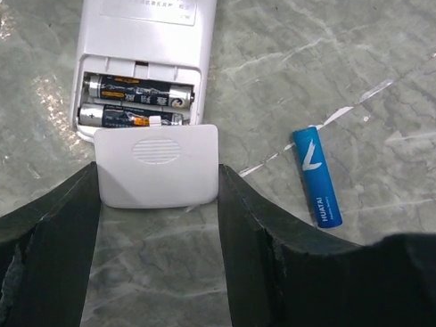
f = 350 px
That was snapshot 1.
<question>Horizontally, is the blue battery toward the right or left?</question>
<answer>right</answer>
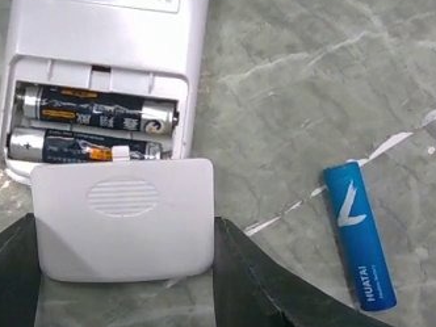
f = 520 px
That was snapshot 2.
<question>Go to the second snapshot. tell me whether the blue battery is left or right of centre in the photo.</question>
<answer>right</answer>
